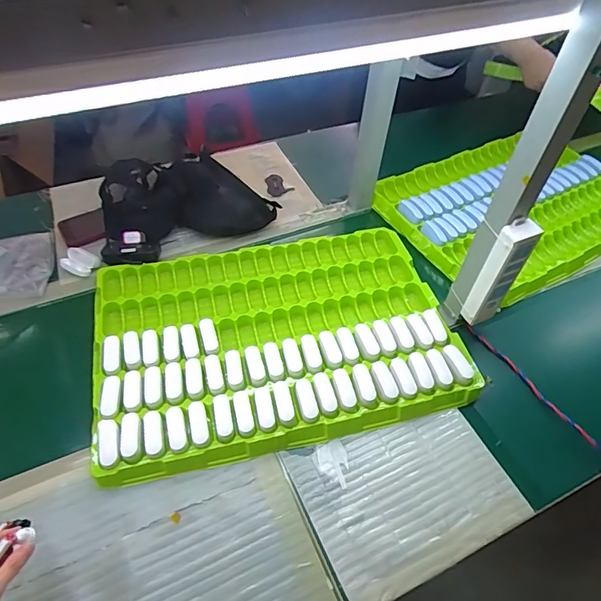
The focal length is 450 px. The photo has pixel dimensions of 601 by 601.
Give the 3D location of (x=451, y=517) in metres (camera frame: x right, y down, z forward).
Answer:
(0.200, 0.289, 0.600)

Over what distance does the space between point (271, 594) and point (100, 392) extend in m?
0.363

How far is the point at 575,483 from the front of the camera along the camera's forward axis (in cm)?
65.1

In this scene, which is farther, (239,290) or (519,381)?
(239,290)

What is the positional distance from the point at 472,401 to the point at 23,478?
65.6 cm

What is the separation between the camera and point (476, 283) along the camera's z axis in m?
0.706

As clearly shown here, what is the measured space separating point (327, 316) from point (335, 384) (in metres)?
0.163

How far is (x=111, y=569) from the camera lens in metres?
0.548

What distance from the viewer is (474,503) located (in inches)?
24.11

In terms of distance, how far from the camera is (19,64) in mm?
291

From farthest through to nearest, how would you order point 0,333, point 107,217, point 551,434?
point 107,217, point 0,333, point 551,434

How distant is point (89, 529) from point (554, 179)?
45.21 inches

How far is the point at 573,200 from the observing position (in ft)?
3.457

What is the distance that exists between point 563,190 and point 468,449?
0.719 meters

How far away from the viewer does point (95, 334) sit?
29.07 inches

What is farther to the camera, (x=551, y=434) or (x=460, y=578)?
(x=460, y=578)

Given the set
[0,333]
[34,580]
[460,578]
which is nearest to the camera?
[34,580]

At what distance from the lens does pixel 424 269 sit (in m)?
1.007

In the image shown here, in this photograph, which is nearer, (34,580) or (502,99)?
(34,580)

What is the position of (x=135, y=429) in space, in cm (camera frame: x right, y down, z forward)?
(-23.2, 18.1, 63.5)

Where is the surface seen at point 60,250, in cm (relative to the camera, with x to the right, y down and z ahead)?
(-46.3, -9.7, 86.8)

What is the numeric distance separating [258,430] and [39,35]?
0.502 m

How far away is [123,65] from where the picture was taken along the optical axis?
31.8 cm
